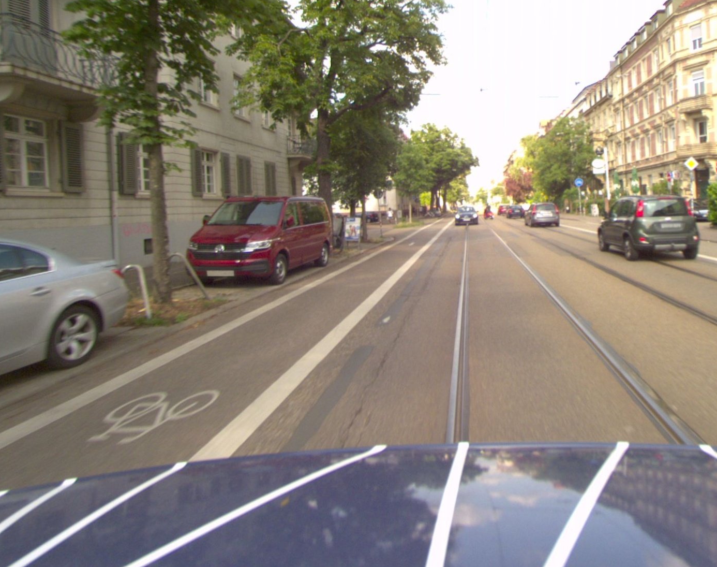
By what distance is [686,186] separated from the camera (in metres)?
30.8

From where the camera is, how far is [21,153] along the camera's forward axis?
38.6ft

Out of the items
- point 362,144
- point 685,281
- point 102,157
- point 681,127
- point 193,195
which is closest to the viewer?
point 685,281

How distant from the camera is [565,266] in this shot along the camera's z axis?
1103 cm

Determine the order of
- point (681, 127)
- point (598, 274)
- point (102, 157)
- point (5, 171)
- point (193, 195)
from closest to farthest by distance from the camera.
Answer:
point (598, 274) < point (5, 171) < point (102, 157) < point (193, 195) < point (681, 127)

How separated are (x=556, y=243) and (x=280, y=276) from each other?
10.9 meters

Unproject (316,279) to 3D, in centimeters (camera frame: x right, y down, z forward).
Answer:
(-90, -17, 1275)

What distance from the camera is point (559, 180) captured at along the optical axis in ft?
156

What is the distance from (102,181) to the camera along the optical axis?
13691 millimetres

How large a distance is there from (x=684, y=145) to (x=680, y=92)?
13.6ft

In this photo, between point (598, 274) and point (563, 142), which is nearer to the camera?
point (598, 274)

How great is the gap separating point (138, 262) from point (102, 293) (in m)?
9.21

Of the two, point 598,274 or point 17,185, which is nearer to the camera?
point 598,274

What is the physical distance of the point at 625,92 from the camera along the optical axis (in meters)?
41.7

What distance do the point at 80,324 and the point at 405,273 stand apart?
7385mm

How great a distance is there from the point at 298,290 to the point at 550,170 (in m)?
47.0

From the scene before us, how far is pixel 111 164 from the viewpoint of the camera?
13.8 m

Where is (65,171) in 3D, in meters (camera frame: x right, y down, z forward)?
(-6.51, -2.71, 12.47)

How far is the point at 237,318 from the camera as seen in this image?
869 cm

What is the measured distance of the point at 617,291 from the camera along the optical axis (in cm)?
764

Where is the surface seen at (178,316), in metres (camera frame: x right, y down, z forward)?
(-2.73, 0.44, 8.70)

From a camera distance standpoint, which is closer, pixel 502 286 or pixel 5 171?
pixel 502 286

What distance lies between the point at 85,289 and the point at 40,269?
50 centimetres
